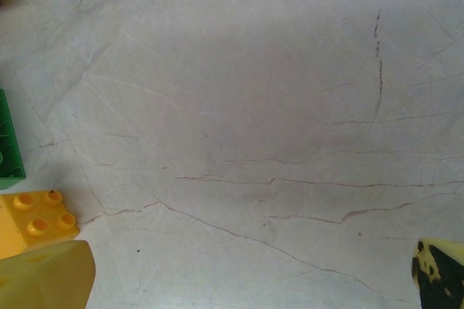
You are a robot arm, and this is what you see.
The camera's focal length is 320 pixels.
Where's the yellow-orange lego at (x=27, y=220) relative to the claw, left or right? Left.
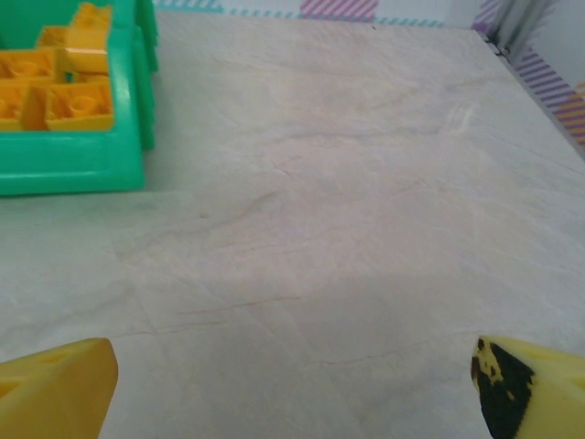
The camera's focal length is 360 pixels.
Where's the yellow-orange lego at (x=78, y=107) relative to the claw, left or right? Left.
